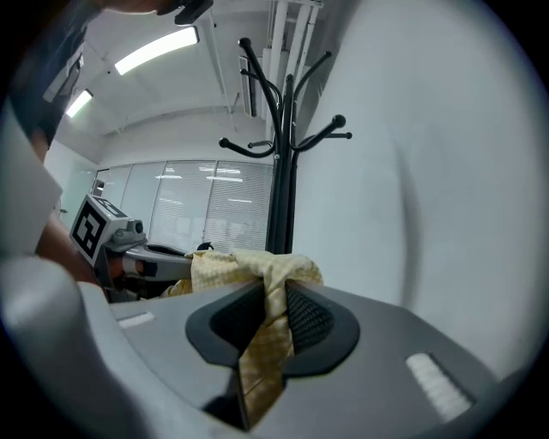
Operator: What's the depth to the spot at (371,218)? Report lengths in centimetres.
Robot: 47.7 cm
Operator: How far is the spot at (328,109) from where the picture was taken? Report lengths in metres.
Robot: 0.898 m
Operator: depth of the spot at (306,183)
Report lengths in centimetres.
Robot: 146.8 cm
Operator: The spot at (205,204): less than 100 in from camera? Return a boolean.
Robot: true
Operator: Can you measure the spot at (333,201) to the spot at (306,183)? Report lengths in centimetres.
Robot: 69.7 cm
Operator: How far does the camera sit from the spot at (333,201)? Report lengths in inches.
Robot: 32.6 in
